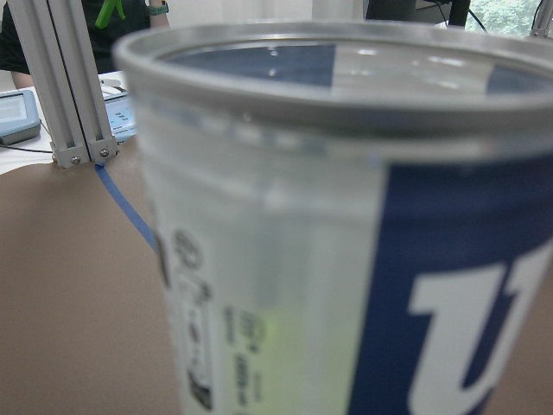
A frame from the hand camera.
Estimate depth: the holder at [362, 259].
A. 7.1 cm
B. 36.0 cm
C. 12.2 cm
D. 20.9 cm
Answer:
C. 12.2 cm
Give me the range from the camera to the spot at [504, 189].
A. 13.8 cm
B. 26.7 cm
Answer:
A. 13.8 cm
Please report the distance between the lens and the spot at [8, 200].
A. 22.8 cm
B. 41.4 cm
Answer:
B. 41.4 cm
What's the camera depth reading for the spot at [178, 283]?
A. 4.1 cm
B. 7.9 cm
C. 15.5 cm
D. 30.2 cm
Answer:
C. 15.5 cm
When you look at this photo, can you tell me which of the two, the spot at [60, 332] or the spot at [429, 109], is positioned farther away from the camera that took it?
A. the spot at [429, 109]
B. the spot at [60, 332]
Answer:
B. the spot at [60, 332]
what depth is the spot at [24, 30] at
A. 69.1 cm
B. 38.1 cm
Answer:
B. 38.1 cm
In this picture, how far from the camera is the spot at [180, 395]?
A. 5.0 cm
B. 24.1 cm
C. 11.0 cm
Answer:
B. 24.1 cm
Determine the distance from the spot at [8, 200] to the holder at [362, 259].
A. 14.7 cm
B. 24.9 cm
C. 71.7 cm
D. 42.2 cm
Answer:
D. 42.2 cm
